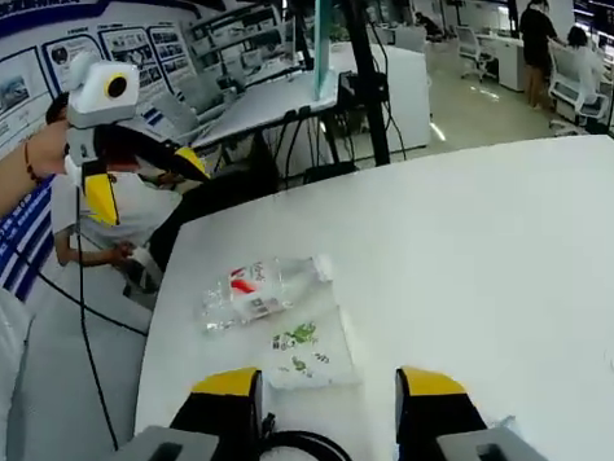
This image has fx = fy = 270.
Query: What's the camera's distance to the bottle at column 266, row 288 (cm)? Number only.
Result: 27.9
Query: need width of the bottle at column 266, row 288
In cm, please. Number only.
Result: 5.9
